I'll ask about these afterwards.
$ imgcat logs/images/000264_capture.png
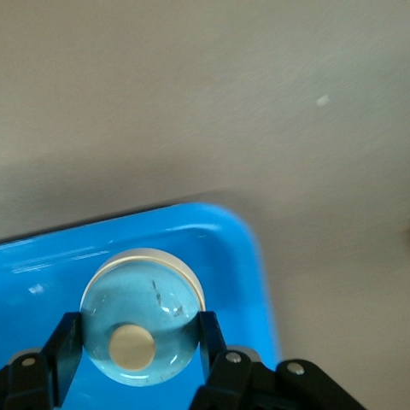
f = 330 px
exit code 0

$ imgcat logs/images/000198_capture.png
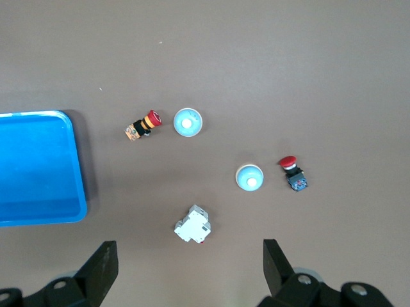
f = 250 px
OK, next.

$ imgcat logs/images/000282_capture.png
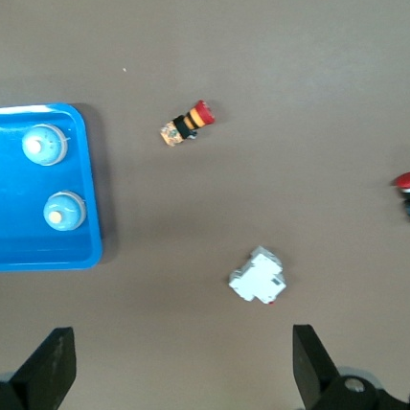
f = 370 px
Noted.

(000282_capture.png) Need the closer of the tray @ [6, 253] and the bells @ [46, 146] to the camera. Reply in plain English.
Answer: That would be the bells.
